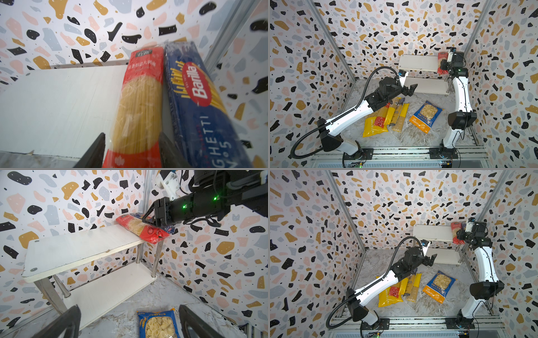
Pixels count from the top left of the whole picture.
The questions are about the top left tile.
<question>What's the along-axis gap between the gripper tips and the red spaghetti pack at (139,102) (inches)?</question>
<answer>2.1</answer>
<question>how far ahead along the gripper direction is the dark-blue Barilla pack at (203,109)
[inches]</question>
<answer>1.1</answer>
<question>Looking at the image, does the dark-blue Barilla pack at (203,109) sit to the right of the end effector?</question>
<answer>yes</answer>
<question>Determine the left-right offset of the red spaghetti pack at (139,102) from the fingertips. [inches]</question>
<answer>0.5 right</answer>
